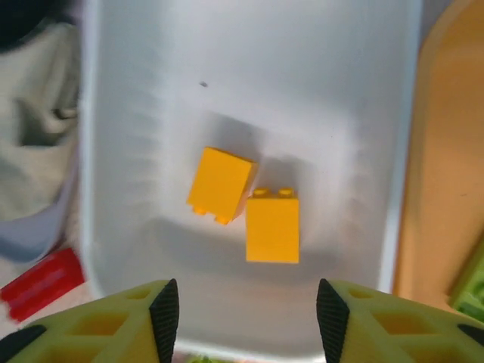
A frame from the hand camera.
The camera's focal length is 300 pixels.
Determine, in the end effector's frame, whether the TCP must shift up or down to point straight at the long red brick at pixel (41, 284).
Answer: down
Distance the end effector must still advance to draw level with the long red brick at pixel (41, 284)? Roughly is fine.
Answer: 0.10m
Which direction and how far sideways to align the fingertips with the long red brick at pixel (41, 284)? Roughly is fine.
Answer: 0.16m to the left
